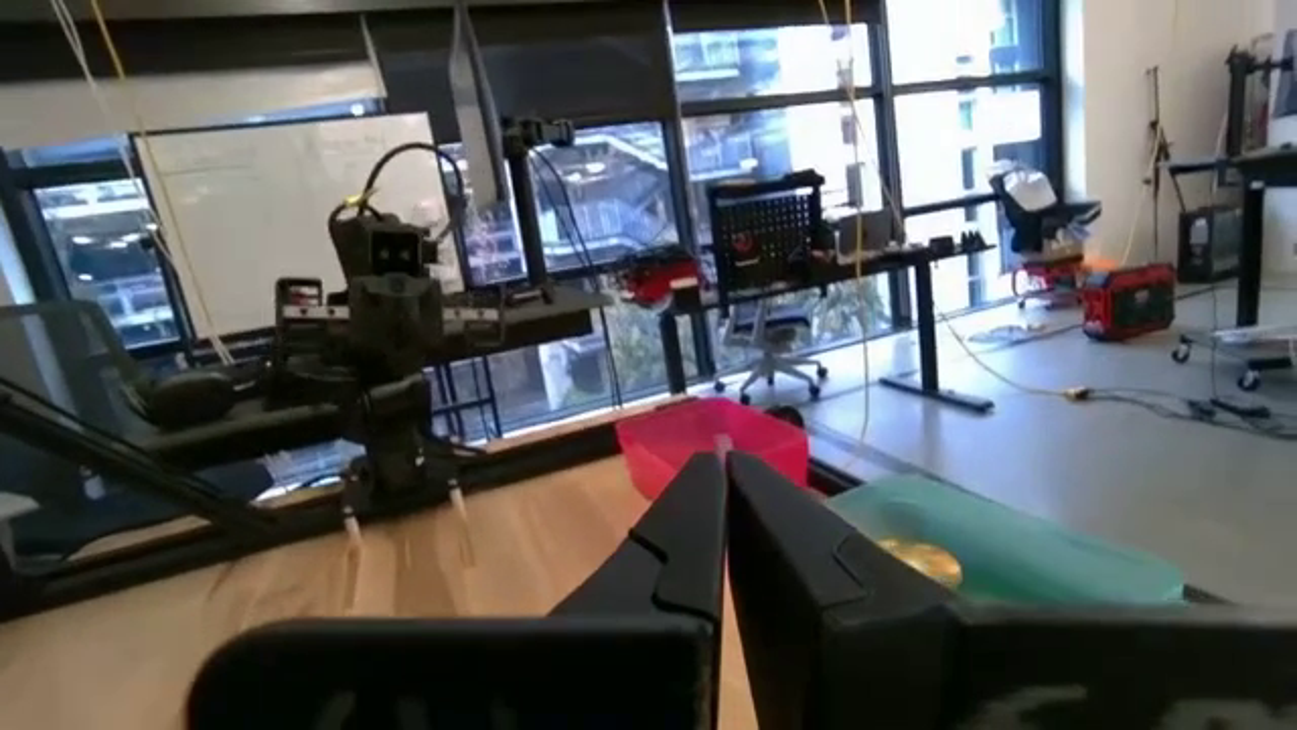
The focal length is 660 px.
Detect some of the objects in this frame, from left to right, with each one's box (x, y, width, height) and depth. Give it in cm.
whiteboard: [138, 114, 324, 223], 269.4 cm
pink plastic bin: [616, 397, 193, 102], 69.5 cm
red tool box: [622, 247, 79, 61], 272.9 cm
black office chair: [707, 170, 122, 234], 254.2 cm
green plastic bin: [829, 477, 355, 127], 40.0 cm
black office chair: [989, 168, 113, 94], 432.3 cm
red tool box: [1082, 264, 93, 77], 359.9 cm
black desk: [1167, 144, 130, 184], 286.3 cm

